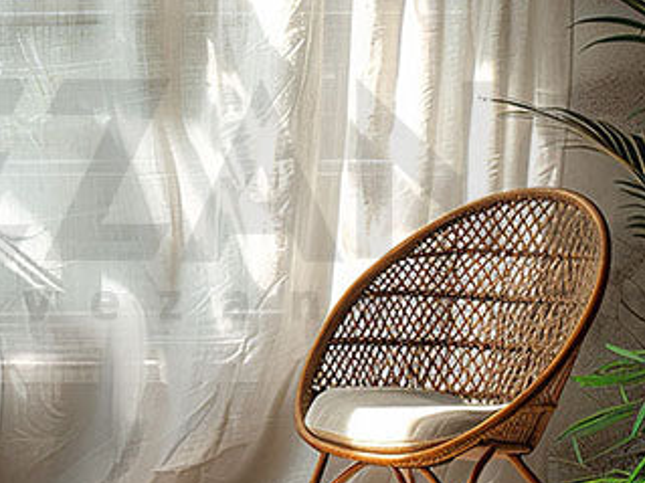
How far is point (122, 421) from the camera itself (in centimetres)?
430

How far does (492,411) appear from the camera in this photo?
11.3 ft

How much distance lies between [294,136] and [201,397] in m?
0.74

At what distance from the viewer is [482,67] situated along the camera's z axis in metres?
4.39

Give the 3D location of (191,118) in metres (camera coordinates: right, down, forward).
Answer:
(-0.35, -0.33, 4.31)

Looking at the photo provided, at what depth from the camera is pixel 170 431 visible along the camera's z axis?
4308 millimetres

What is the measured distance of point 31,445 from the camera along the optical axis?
4.26 meters

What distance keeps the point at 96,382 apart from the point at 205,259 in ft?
1.45

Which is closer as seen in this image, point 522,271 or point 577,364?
point 522,271

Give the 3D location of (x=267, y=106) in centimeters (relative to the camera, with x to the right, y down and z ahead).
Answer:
(-15, -37, 433)

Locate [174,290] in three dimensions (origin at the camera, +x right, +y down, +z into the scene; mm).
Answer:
(-397, 131, 4307)

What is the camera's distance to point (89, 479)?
4282 mm

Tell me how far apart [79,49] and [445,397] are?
1.39 metres

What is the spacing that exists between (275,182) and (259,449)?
720 mm

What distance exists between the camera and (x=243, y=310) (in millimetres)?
4320

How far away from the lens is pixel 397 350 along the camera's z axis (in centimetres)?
395

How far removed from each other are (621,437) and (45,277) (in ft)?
5.50

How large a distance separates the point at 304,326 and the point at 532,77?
91 centimetres

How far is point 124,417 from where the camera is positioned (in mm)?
4295
